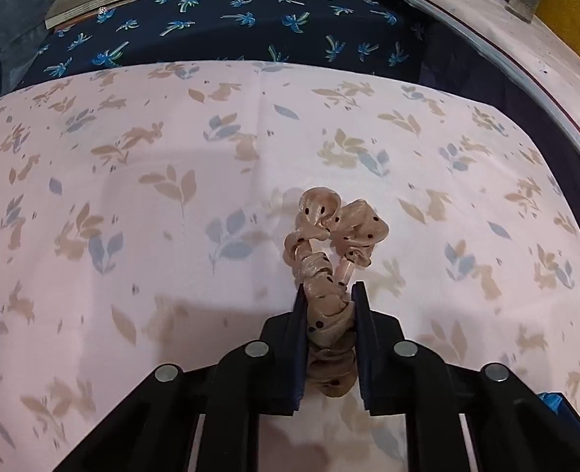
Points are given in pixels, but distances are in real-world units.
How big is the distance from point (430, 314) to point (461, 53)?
0.548 metres

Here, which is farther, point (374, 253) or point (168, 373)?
point (374, 253)

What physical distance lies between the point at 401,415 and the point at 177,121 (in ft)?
0.682

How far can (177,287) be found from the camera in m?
0.131

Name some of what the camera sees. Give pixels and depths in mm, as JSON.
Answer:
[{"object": "beige dotted scrunchie", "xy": [337, 233], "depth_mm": 131}, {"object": "pink rabbit-print cloth", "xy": [134, 189], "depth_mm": 151}, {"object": "dark blue patterned cloth", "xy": [257, 18], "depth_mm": 338}]

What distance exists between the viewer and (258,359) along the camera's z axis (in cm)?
7.8

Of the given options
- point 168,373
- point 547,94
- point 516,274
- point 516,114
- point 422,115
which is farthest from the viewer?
point 516,114

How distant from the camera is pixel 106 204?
14.5 centimetres

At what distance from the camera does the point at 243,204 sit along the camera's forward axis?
15.5cm

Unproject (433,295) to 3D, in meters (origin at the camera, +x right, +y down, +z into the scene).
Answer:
(0.072, 0.032, 0.139)

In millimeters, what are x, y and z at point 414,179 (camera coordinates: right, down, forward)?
(78, -35, 174)

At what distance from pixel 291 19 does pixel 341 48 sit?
0.119 meters

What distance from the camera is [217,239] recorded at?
0.144m

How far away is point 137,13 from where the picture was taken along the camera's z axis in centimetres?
33.2

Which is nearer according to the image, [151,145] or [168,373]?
[168,373]

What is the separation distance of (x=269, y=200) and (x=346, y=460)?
0.432 feet

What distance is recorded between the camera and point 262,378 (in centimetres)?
7.5

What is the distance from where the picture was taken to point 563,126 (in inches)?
9.07
